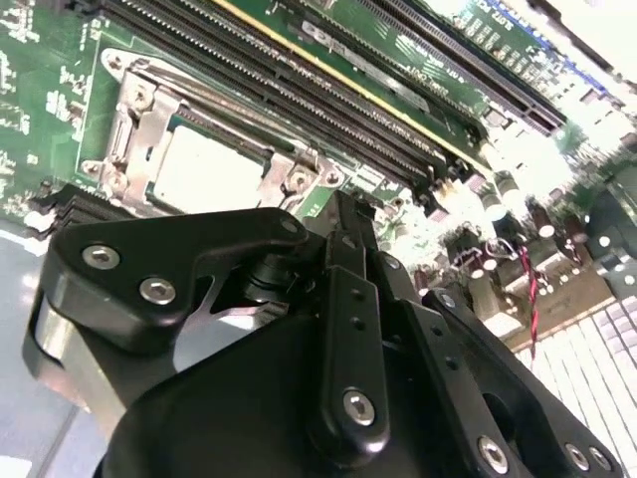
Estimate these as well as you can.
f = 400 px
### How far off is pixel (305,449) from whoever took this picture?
6cm.

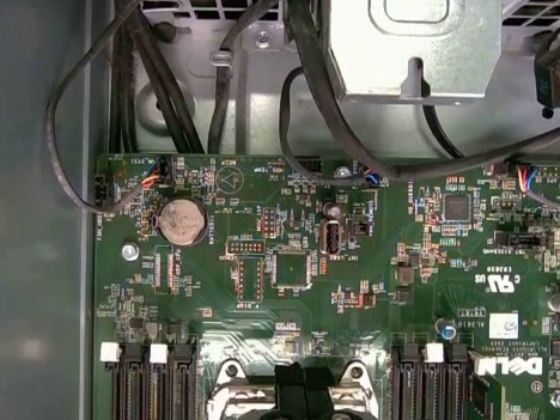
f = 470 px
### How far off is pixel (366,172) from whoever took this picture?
19cm.

